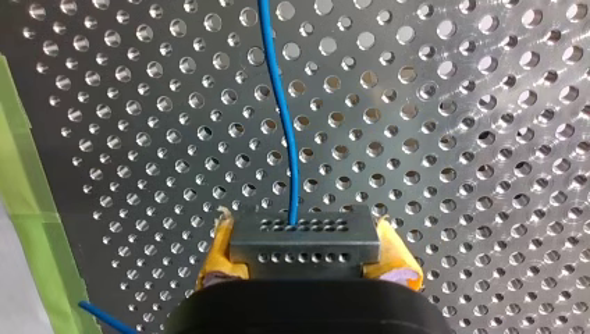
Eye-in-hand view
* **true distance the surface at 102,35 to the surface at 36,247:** 170 millimetres.
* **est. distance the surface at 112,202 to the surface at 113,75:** 87 millimetres.
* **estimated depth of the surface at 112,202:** 285 millimetres.
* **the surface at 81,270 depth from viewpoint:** 313 millimetres.
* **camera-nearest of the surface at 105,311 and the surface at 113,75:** The surface at 113,75.
